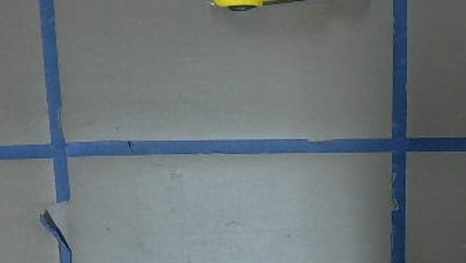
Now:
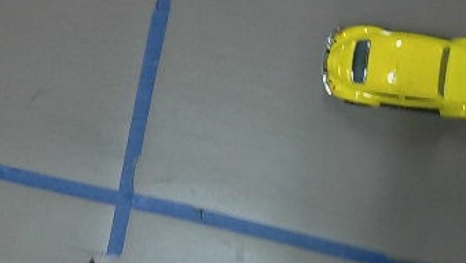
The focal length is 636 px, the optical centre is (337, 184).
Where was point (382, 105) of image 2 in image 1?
[265, 3]
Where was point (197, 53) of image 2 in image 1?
[86, 0]
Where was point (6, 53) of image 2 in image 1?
out of view
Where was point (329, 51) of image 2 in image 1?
out of view
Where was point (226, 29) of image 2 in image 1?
out of view
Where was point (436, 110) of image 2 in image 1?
out of view
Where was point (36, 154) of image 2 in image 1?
out of view
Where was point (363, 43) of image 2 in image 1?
out of view
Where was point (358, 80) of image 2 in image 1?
out of view
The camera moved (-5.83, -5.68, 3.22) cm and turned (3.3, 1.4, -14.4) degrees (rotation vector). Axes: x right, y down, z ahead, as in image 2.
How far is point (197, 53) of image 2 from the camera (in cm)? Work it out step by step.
Match in image 1: (86, 0)
Lens distortion: small
Without the rotation = (86, 0) rotated by (-3.3, -1.4, 14.4) degrees = (121, -20)
Disparity in x = 121 - 197 = -76 px
Pixels from centre = 121 - 337 = -216 px
Depth = (focal length * move right - pixels from centre * move ahead) / disparity = (636 * (-5.83) - (-216) * 3.22) / (-76) = (-3707.88 - (-695.52)) / (-76) = -3012.36 / (-76) = 39.6 cm
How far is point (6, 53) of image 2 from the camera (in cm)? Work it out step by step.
Match in image 1: out of view, so can't triangulate
Depth: about 40.1 cm
